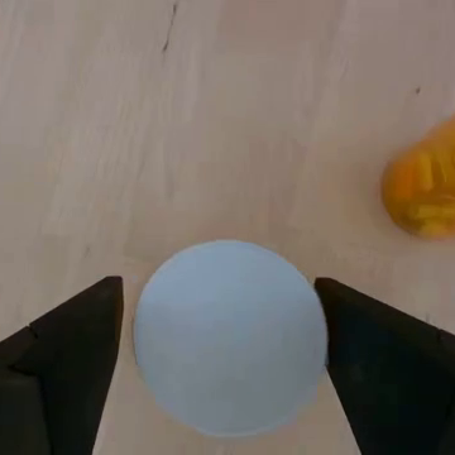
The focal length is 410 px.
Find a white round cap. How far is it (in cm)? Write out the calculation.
Location: (230, 329)
Edge pixels: (134, 338), (326, 338)
Apparent size = 326 − 134 = 192 px
Physical size ≈ 4.2 cm
Depth = focal length × physical size ÷ apparent size = 410 × 4.2 ÷ 192 = 9.0 cm
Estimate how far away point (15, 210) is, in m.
0.16
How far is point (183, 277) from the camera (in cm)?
9.2
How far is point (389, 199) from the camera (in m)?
0.15
